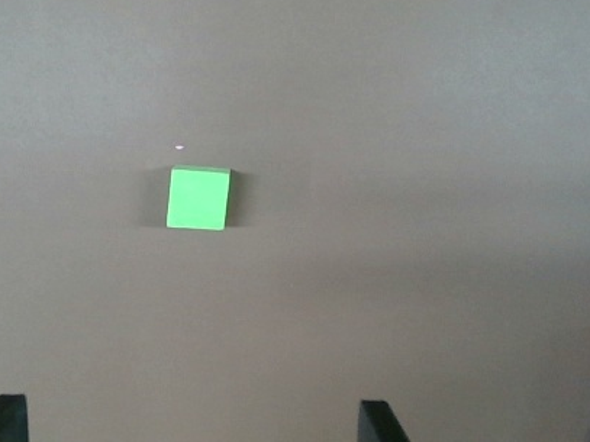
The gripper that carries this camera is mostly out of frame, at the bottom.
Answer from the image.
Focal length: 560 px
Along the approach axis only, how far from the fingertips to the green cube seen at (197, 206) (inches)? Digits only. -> 16.6
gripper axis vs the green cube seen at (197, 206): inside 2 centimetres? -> No
